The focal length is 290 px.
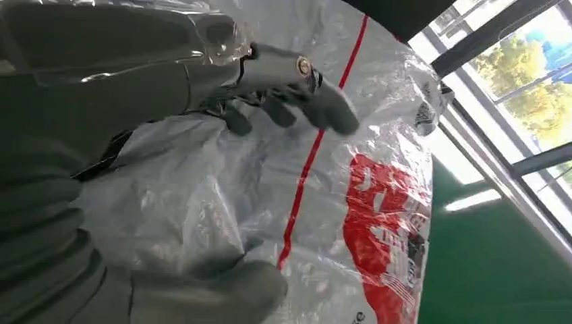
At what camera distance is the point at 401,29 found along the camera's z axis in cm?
33.5

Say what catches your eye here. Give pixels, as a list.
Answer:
- parcel (336, 223)

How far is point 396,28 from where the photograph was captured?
335 mm
